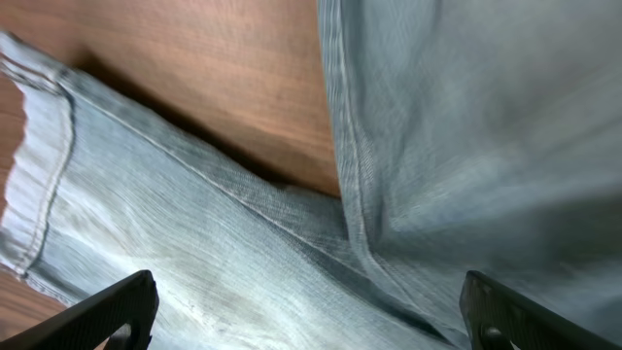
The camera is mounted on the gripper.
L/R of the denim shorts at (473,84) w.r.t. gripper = Right.
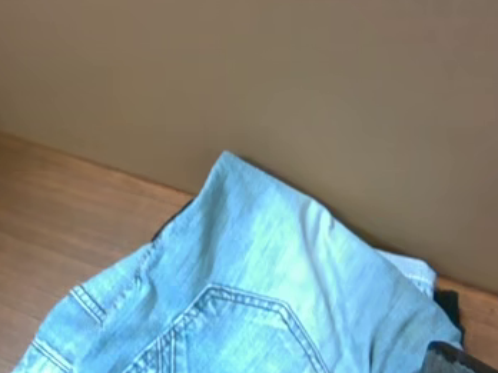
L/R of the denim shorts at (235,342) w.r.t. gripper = Right.
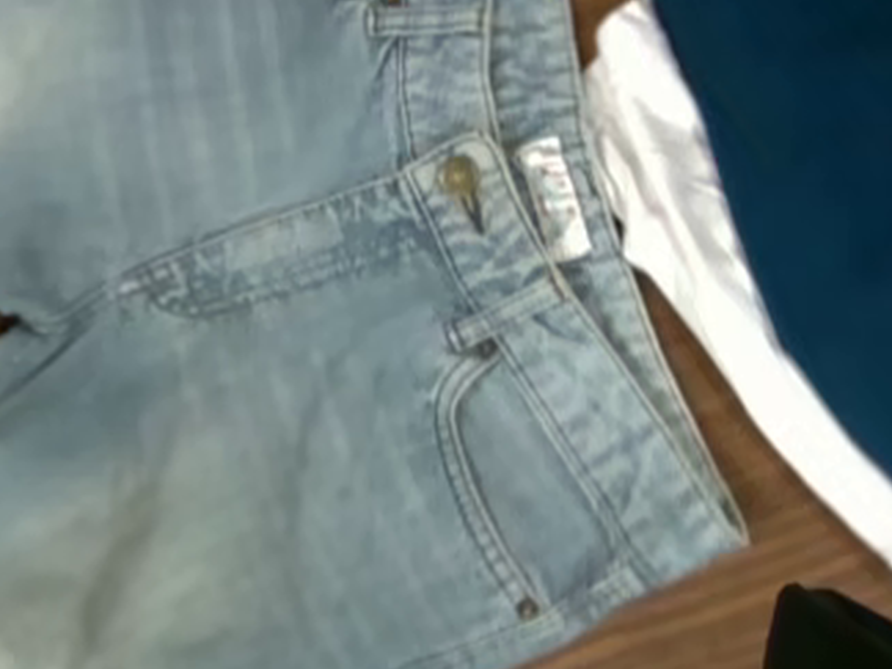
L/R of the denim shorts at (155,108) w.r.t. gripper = Left.
